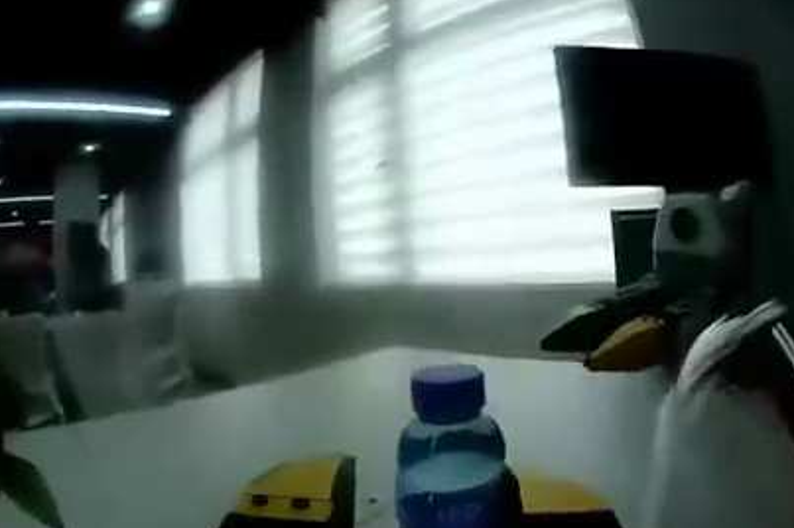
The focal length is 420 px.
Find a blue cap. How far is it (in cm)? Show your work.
Pixel: (450, 391)
Endpoints: (412, 394), (483, 394)
Span in pixels = 483 - 412 = 71 px
Real span ~ 3.7 cm
Depth = focal length * real span / span in pixels = 420 * 3.7 / 71 = 21.9 cm
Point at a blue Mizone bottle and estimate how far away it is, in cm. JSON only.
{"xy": [454, 444], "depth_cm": 20.2}
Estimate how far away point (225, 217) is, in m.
2.877
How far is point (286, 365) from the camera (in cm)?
255.3
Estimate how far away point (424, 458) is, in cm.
20.4
